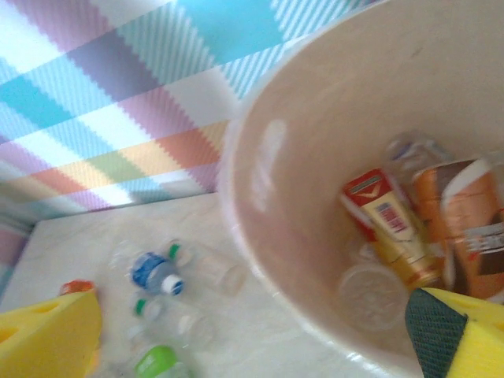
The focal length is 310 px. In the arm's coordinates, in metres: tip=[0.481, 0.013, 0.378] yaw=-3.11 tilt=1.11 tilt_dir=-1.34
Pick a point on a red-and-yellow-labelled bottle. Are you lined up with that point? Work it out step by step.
Red-and-yellow-labelled bottle: at (386, 220)
Spot straight below the gripper: below the image
Offset right in the image ≈ 0.059 m
Offset up in the image ≈ 0.136 m
Image right, in the arm's axes = (cos(yaw), sin(yaw)) = (cos(-3.11), sin(-3.11)) = (-1.000, -0.032)
Image up, in the arm's axes = (-sin(yaw), cos(yaw)) = (0.032, -1.000)
Move = offset right · image right + offset up · image up = 0.059 · (-1.000, -0.032) + 0.136 · (0.032, -1.000) = (-0.055, -0.138) m
Target = tip + move = (0.481, 0.013) + (-0.055, -0.138) = (0.426, -0.125) m
Distance to move = √((-0.055)² + (-0.138)²) = 0.149 m
Lined up (within 0.02 m)? 0.149 ≥ 0.02, so no
